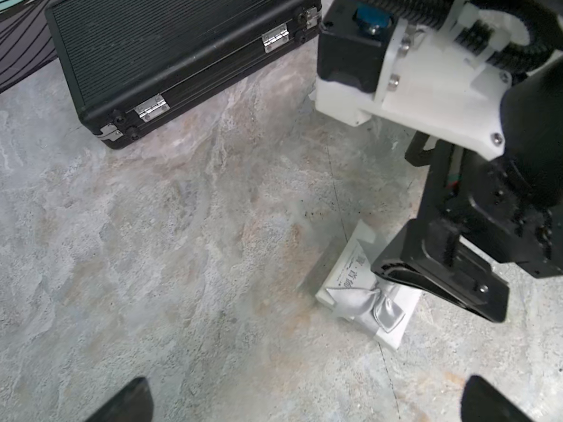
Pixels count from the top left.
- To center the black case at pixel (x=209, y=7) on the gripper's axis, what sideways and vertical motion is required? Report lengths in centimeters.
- 11 cm left, then 11 cm up.
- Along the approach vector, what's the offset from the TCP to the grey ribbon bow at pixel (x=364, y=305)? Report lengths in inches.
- Around 5 in.
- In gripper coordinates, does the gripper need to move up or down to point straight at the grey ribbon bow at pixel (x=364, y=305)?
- Down.
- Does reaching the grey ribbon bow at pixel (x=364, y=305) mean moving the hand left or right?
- Right.
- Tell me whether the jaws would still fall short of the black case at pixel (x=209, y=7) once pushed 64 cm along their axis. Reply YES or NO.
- NO.
